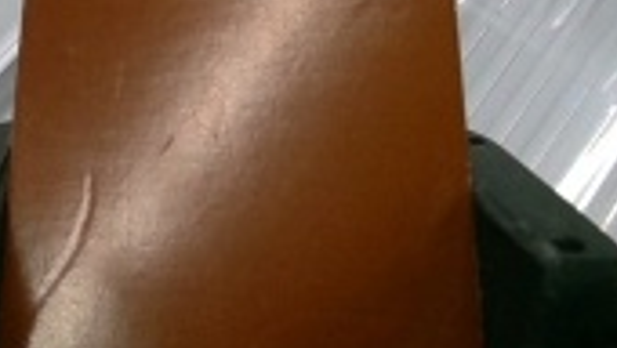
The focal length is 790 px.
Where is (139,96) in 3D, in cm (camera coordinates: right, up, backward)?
(-1.8, 0.8, -8.3)

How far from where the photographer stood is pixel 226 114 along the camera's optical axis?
0.084 metres

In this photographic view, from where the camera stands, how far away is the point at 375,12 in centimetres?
9.0

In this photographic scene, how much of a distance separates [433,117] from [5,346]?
0.050 metres

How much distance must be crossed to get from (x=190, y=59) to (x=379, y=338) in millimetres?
35

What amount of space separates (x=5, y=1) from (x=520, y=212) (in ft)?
0.598

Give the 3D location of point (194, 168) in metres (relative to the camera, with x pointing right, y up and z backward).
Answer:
(-0.012, 0.001, -0.082)

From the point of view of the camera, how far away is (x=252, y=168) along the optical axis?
83 millimetres

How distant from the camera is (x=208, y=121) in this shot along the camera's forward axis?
0.084 metres

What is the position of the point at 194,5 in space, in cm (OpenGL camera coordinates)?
(-1.3, 1.9, -8.6)

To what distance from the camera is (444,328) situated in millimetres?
84

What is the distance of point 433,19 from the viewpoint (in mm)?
91

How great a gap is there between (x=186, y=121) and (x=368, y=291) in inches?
1.00

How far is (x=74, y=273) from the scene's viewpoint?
0.256ft

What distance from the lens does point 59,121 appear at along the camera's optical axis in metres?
0.081

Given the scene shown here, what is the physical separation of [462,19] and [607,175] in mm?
56

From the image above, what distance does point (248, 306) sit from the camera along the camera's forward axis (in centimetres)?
8.0
